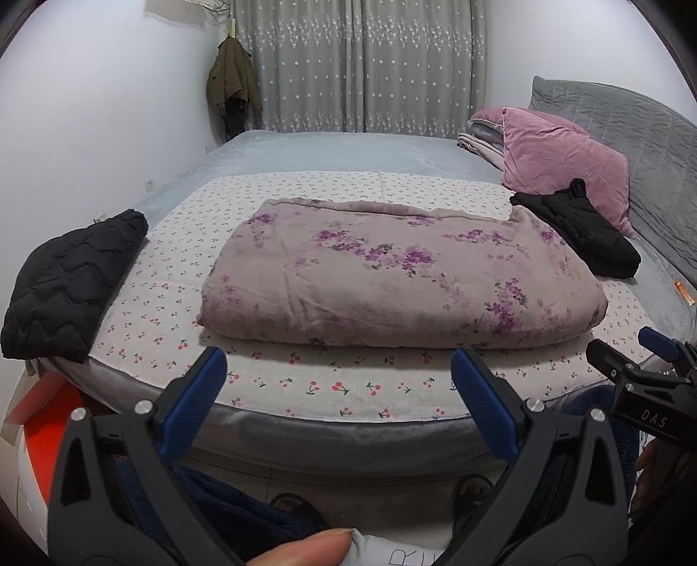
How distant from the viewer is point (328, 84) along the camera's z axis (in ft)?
6.590

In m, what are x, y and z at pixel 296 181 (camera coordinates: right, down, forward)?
(-0.121, -0.278, 0.746)

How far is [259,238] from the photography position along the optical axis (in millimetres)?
322

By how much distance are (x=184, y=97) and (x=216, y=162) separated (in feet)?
3.998

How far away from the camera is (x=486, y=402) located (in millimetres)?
74

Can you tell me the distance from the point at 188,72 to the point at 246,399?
2.399 metres

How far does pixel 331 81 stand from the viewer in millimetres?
1992

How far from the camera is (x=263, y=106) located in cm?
214.9

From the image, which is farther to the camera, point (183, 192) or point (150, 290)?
point (183, 192)

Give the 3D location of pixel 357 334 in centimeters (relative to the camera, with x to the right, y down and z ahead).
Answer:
(1.8, 5.3, 24.2)

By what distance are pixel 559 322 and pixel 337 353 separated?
257 millimetres

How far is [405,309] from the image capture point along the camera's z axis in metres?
0.234

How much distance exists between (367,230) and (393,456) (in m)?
0.267

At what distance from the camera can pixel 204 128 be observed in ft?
6.218

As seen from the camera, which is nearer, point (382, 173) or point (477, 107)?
point (382, 173)

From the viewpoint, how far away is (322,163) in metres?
0.912

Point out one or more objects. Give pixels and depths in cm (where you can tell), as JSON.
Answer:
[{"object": "black quilted jacket", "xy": [65, 283]}, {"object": "cherry-print sheet", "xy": [330, 387], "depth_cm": 24.5}, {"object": "orange box", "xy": [44, 430]}]

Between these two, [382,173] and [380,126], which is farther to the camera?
[380,126]
